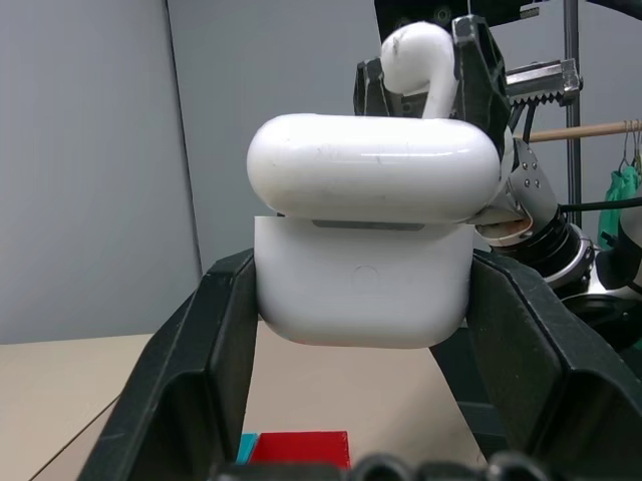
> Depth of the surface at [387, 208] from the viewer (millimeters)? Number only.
76
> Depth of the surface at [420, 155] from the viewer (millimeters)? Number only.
70
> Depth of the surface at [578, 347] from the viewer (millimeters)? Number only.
61
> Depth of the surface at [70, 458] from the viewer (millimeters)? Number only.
376
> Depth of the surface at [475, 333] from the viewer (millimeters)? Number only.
88
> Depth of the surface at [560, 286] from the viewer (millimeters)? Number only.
292
